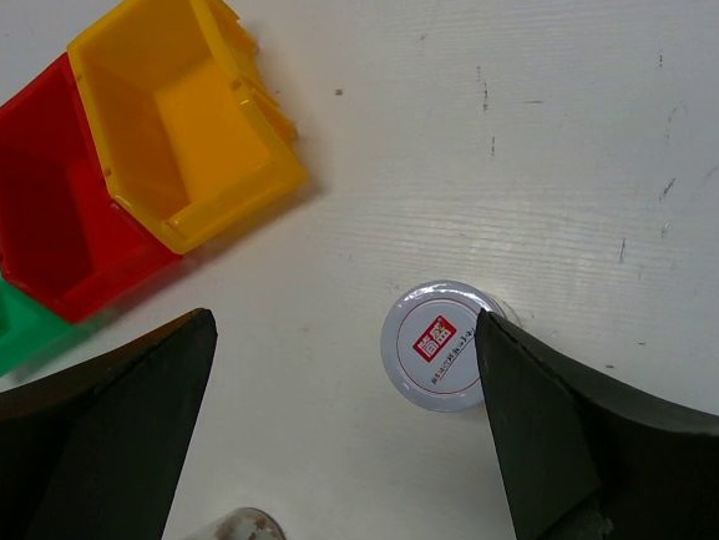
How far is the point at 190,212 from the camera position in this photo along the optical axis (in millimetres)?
353

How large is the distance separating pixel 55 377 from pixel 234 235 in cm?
31.0

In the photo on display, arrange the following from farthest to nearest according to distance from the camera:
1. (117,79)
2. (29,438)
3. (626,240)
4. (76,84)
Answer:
(117,79), (76,84), (626,240), (29,438)

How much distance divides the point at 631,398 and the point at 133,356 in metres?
0.096

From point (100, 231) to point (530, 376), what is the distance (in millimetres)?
442

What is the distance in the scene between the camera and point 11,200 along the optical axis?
0.402 meters

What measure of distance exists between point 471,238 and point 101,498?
27.3 cm

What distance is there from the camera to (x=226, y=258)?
395 mm

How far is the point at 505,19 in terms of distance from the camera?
0.330 m

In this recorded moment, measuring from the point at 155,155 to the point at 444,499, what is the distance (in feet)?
1.102

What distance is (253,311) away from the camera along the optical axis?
0.380 metres

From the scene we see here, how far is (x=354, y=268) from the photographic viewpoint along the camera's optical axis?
1.154 ft

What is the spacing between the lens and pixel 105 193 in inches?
13.46

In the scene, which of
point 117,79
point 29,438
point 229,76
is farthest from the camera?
point 117,79

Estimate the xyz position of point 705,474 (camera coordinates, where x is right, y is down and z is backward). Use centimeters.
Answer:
(3.7, 2.2, -5.2)

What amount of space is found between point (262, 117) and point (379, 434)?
22.5 centimetres

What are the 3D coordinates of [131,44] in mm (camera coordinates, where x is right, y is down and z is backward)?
(-181, -179, -384)

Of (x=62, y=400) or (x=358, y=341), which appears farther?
(x=358, y=341)

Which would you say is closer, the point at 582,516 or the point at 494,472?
the point at 582,516

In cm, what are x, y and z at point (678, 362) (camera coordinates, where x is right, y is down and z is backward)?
(18.0, 5.2, -27.1)

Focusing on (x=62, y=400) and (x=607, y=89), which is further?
(x=607, y=89)

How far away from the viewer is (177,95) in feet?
1.413

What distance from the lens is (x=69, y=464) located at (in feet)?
0.247
